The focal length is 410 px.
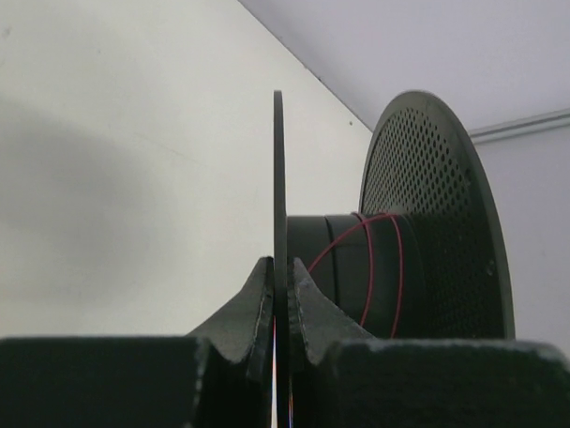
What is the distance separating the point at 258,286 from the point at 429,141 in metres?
0.10

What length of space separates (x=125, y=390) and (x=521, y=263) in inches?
35.01

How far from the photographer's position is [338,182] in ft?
2.38

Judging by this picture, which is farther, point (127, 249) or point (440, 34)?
point (440, 34)

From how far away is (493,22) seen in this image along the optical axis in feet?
1.98

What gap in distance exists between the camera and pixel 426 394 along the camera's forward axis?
0.03 metres

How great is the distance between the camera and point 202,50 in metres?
0.48

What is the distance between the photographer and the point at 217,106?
49.2 cm

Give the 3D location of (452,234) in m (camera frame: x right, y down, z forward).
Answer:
(0.062, 0.008, 0.150)

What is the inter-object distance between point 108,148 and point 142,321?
6.18 inches

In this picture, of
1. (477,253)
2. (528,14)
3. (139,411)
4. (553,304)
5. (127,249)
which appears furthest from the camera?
(553,304)

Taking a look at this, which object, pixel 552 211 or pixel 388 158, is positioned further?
pixel 552 211

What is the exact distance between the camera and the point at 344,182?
744mm

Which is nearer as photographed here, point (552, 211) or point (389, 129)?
point (389, 129)

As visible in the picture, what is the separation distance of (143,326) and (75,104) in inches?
7.89

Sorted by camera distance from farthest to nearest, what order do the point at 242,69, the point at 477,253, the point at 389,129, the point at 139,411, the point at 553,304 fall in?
the point at 553,304 > the point at 242,69 > the point at 389,129 > the point at 477,253 > the point at 139,411

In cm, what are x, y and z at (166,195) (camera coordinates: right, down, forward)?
(-11.9, -1.8, 40.9)

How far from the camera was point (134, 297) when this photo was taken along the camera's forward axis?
0.36 m

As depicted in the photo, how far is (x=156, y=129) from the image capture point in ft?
1.35

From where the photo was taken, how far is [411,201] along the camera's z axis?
0.18 meters

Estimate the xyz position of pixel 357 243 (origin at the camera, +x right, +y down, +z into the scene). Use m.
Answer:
(0.032, 0.013, 0.181)

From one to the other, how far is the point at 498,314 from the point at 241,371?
0.352 ft

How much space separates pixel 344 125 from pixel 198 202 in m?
0.42
